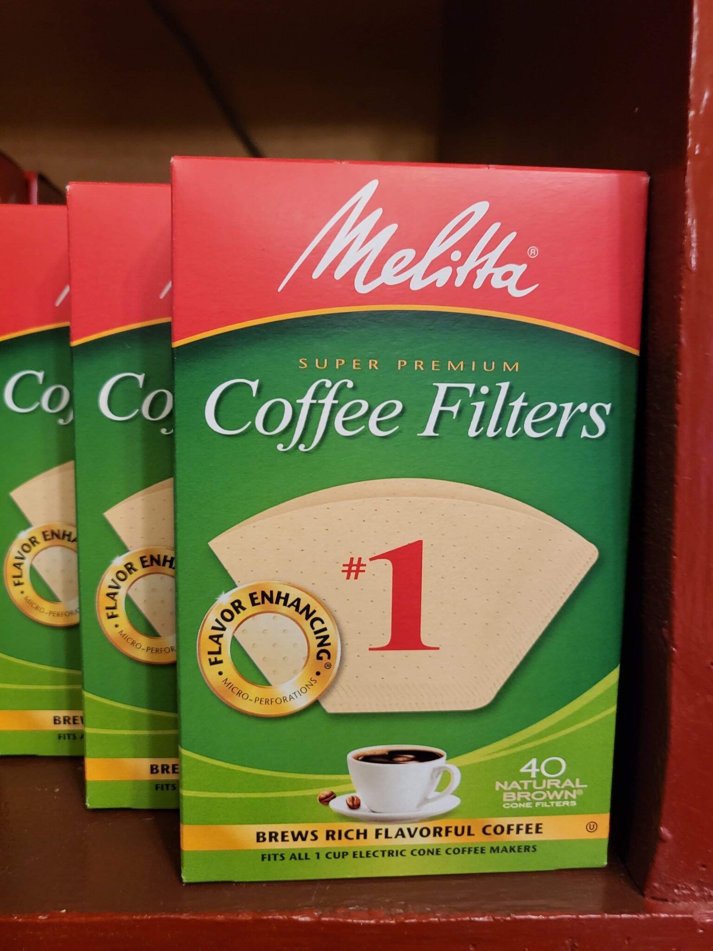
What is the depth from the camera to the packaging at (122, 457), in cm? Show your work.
Edge pixels: (118, 182), (130, 808)
Real size parallel to the image plane ≈ 14.6 cm
Size in the image = sqrt((130 - 118)^2 + (808 - 182)^2) = 626 px
Focal length ≈ 710 px
Distance = focal length * real size / size in the image = 710 * 14.6 / 626 = 16.6 cm
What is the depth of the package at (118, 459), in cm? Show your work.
Edge pixels: (117, 185), (130, 809)
Real size parallel to the image plane ≈ 14.6 cm
Size in the image = sqrt((130 - 117)^2 + (809 - 185)^2) = 624 px
Distance = focal length * real size / size in the image = 710 * 14.6 / 624 = 16.6 cm
